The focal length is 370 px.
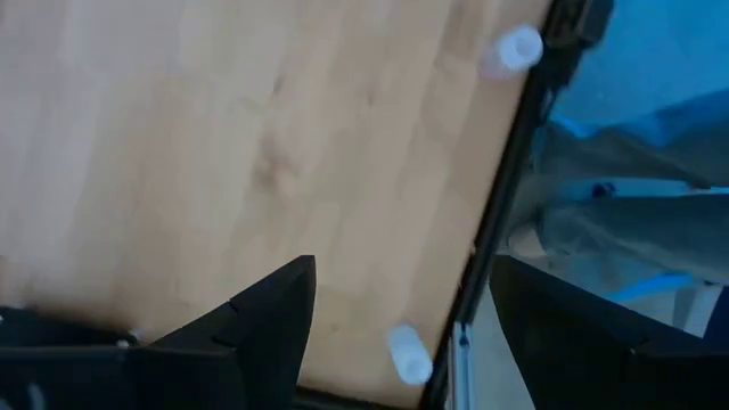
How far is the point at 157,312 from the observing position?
360mm

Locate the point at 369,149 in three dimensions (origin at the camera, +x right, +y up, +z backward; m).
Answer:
(0.001, 0.059, -0.368)

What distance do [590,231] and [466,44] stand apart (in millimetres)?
878

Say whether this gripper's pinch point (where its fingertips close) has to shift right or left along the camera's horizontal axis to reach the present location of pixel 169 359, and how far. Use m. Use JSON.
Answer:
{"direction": "left", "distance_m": 0.033}

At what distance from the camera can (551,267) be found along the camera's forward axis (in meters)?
1.29

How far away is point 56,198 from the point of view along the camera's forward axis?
13.31 inches

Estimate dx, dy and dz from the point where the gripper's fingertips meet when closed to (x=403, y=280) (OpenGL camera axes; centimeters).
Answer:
(2.7, -5.7, -27.8)

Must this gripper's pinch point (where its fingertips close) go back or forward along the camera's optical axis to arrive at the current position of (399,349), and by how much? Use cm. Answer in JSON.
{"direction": "forward", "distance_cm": 24.1}

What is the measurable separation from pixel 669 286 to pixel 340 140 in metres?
1.43

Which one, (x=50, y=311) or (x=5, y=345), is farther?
(x=50, y=311)

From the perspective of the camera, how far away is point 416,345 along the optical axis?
349 millimetres

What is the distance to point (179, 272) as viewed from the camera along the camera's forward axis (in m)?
0.36

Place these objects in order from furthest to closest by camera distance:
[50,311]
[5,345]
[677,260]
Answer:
[677,260]
[50,311]
[5,345]

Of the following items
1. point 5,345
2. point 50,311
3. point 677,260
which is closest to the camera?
point 5,345

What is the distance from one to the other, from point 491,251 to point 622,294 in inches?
47.08

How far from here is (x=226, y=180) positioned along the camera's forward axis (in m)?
0.35

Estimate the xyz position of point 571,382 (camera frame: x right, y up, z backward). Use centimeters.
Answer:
(3.8, -3.3, -6.9)

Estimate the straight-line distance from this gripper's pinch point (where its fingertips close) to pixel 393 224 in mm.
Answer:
271

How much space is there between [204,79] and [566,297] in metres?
0.36

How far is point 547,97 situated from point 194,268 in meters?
0.39

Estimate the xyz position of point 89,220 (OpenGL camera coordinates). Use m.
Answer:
(-0.263, -0.011, -0.344)

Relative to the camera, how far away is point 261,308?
0.07 meters

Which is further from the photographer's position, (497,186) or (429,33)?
(497,186)

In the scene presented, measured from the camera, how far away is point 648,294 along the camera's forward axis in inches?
50.19

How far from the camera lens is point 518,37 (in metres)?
0.32

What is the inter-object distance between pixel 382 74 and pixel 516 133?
153mm
